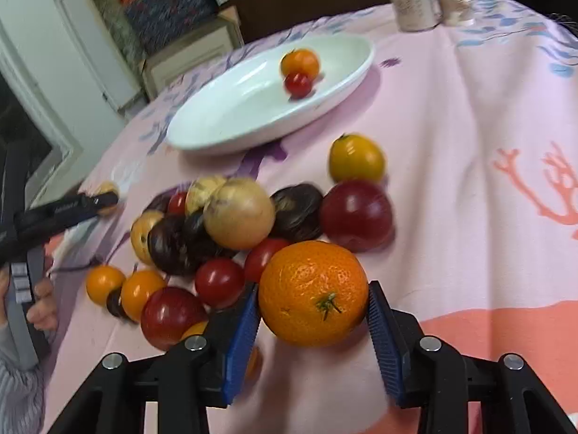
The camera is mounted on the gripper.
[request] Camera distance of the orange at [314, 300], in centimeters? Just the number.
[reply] 10.1
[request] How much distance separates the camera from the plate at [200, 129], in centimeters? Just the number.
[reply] 32.4
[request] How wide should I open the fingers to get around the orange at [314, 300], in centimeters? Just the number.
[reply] 4.2
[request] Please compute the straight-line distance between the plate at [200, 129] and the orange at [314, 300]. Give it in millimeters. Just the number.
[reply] 295
